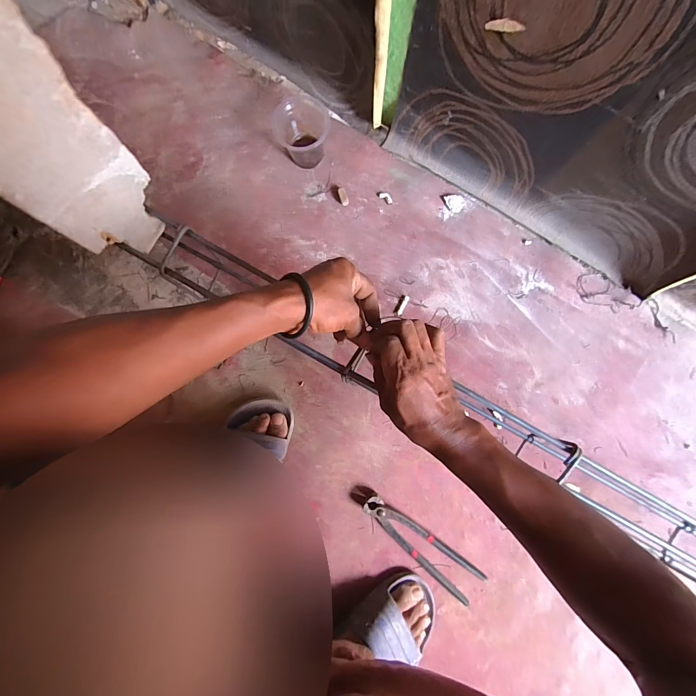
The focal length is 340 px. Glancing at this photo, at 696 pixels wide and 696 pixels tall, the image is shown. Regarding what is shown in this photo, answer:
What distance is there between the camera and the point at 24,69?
0.799ft

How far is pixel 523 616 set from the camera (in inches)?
20.89

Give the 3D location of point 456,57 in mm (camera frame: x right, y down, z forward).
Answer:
(139, -374, 432)

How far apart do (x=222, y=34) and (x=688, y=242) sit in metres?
0.858

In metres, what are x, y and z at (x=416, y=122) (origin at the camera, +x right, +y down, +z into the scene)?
(0.114, -0.376, 0.559)

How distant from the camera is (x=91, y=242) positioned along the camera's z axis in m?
0.354

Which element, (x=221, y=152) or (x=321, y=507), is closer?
(x=321, y=507)

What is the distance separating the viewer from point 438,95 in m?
0.494

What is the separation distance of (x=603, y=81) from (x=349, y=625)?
75.8 centimetres

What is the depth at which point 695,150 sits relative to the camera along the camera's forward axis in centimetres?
37.4

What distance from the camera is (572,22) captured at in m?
0.337

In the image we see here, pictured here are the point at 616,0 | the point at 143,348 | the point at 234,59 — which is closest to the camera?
the point at 143,348

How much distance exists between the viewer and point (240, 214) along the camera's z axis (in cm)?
59.4

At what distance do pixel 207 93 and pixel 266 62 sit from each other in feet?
0.401

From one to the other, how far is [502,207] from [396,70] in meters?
0.278

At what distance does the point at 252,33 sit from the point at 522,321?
70.0 centimetres

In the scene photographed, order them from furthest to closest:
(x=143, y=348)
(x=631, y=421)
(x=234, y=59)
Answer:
(x=234, y=59) > (x=631, y=421) > (x=143, y=348)

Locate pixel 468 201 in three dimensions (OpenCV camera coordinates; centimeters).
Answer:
(21.4, -26.0, 59.7)

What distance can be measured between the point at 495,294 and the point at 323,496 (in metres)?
0.447

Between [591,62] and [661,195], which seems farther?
[661,195]

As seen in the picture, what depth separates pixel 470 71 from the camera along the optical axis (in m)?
0.435

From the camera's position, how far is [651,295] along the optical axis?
57.1cm

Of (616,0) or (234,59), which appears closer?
(616,0)
